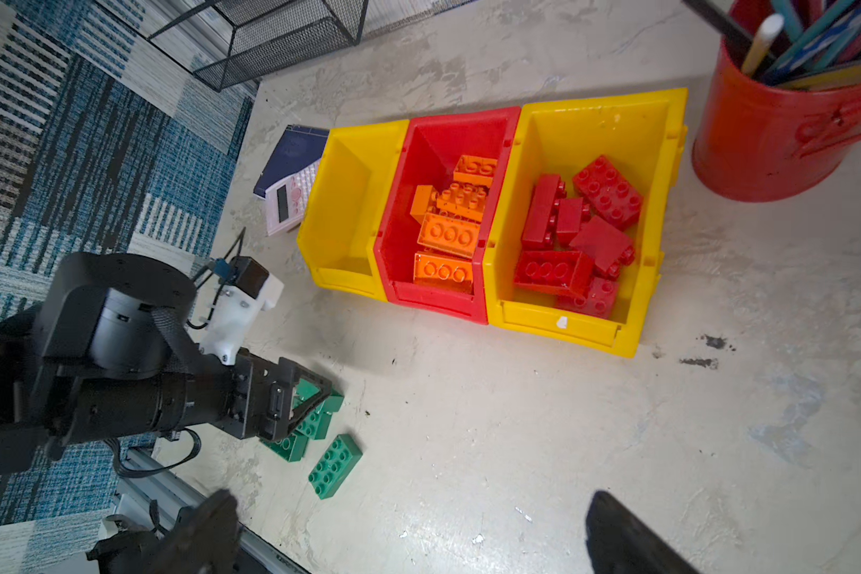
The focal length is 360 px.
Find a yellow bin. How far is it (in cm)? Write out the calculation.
Pixel: (631, 129)
Edges: (503, 187), (662, 224)
Apparent size = √((662 − 503)² + (224 − 187)²) = 163 px
True size ≈ 12.0 cm
Depth = focal length × true size / apparent size = 360 × 12.0 / 163 = 26.5 cm
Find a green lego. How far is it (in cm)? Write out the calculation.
Pixel: (330, 471)
Edges: (316, 493), (352, 440)
Apparent size = √((352 − 316)² + (493 − 440)²) = 64 px
True size ≈ 6.8 cm
Depth = focal length × true size / apparent size = 360 × 6.8 / 64 = 38.2 cm
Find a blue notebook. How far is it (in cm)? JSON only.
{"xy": [302, 142], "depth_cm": 59.4}
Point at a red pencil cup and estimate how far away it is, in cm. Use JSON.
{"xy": [776, 138], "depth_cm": 22.3}
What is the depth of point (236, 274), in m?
0.33
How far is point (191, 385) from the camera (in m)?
0.29
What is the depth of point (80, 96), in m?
0.56
